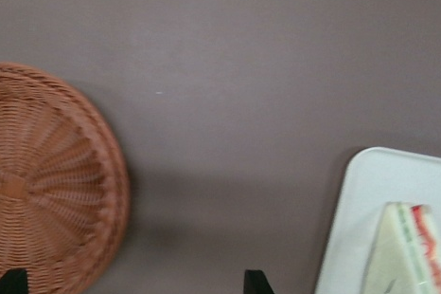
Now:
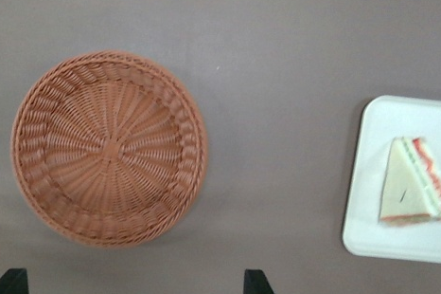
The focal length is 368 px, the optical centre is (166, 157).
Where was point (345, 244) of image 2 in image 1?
out of view
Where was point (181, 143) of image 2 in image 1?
[102, 186]
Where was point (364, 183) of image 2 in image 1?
[343, 257]
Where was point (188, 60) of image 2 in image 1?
[122, 79]
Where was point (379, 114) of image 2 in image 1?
[370, 169]
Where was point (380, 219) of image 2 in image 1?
out of view
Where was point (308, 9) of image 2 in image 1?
[284, 23]
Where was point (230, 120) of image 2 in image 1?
[171, 161]
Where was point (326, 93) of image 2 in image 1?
[300, 136]
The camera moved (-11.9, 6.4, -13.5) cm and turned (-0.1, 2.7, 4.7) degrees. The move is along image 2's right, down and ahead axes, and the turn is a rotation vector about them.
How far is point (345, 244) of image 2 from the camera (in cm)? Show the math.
Match in image 1: out of view, so can't triangulate
Estimated depth ≈ 61.4 cm
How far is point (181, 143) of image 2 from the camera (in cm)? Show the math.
Match in image 1: (102, 186)
Lens distortion: small
Without the rotation = (102, 186) rotated by (0.1, -2.7, -4.7) degrees = (87, 192)
Disparity in x = 87 - 181 = -94 px
Pixels from centre = 87 - 166 = -79 px
Depth = (focal length × move right - pixels from centre × move ahead) / disparity = (368 × (-11.9) - (-79) × (-13.5)) / (-94) = (-4379.2 - 1066.5) / (-94) = -5445.7 / (-94) = 57.9 cm
